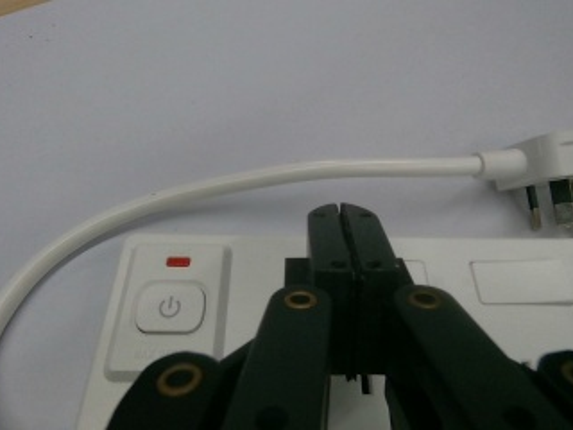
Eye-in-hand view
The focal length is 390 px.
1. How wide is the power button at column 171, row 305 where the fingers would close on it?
1.8 centimeters
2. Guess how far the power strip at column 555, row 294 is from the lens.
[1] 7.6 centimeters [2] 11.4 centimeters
2
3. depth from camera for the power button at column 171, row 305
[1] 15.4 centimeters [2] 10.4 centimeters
2
